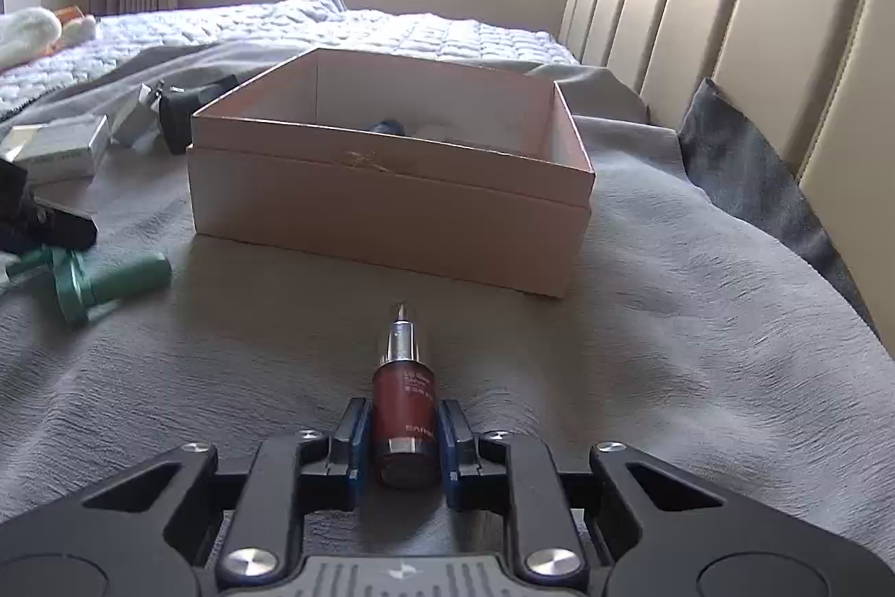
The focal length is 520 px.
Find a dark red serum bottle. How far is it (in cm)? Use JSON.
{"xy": [402, 396], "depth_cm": 13.8}
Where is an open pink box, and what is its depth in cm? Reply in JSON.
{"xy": [388, 195], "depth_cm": 23.4}
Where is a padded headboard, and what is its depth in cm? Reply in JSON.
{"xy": [809, 29], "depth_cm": 24.6}
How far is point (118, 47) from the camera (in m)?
0.785
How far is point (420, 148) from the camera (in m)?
0.221
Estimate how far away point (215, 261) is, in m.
0.245
